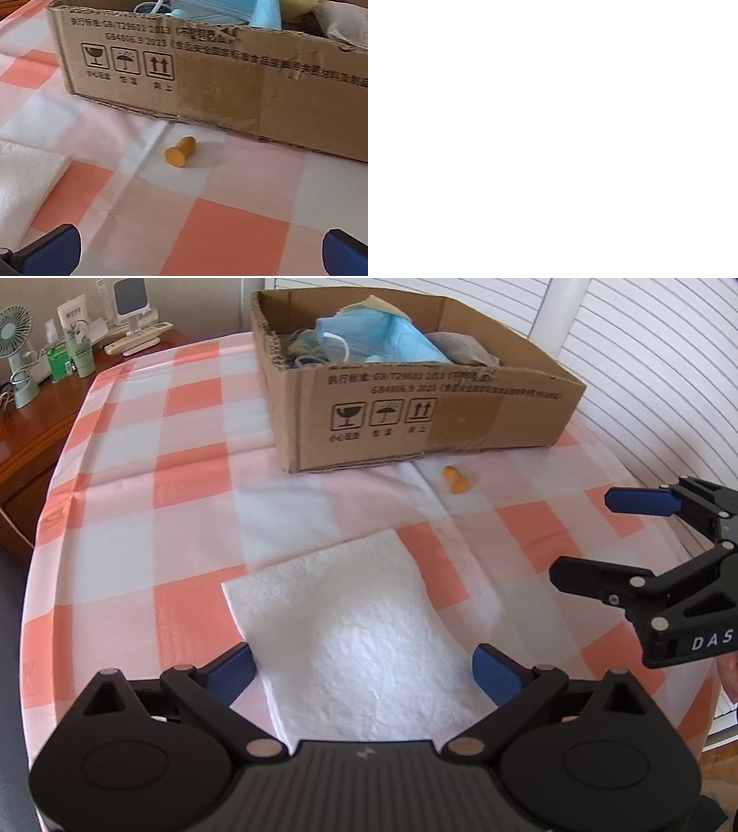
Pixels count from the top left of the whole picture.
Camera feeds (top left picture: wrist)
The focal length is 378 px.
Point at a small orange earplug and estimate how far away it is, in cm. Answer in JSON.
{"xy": [180, 152], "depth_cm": 23.0}
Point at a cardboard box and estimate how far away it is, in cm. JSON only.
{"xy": [266, 95], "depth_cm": 21.9}
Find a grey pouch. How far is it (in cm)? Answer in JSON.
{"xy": [353, 24], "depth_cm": 27.0}
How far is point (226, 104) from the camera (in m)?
0.23
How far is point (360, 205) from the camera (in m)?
0.21
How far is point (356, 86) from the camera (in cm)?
19.3
